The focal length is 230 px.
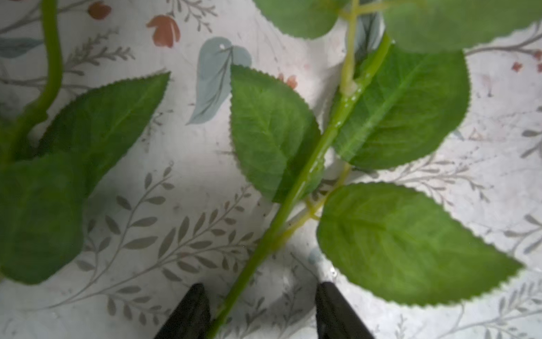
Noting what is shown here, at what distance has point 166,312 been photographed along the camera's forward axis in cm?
9.7

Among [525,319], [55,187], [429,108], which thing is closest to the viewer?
[55,187]

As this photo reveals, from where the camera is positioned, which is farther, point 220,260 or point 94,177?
point 220,260

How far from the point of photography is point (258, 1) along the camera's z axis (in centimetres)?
8.5

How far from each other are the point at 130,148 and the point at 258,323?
85 mm

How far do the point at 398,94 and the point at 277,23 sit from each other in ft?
0.165

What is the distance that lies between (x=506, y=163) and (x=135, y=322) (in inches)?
6.55

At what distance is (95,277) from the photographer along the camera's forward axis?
9.2cm

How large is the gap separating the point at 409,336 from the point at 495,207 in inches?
2.52

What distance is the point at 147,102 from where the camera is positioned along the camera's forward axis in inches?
3.22

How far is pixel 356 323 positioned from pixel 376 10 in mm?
99

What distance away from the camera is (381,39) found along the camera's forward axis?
89 mm

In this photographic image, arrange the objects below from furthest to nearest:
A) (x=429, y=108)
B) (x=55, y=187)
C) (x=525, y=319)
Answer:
(x=525, y=319) → (x=429, y=108) → (x=55, y=187)

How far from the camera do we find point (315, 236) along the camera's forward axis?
98mm

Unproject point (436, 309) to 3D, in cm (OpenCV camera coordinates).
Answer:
(7.2, 5.7, 10.8)

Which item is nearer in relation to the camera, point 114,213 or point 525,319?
point 114,213

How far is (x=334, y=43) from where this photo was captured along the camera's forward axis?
90mm

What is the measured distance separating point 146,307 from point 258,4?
0.120 m

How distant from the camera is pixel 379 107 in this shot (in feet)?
0.285

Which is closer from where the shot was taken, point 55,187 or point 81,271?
point 55,187

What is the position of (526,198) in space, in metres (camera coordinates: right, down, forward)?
(0.109, 0.011, 0.106)

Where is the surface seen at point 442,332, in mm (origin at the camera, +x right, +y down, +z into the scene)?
(76, 67, 110)

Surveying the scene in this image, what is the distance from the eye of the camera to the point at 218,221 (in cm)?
9.4
